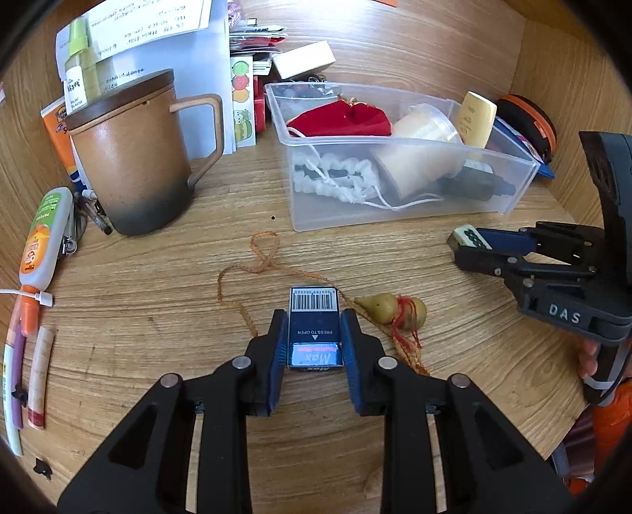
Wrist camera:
depth from camera for the spot at pixel (359, 96)
[mm] Just the number. -> 236
Is the separation between the spot at pixel (330, 140) and the camera under 80 mm? (Y/N) -> N
Quick one: depth of the spot at pixel (360, 175), in mm? Just the number. -> 143
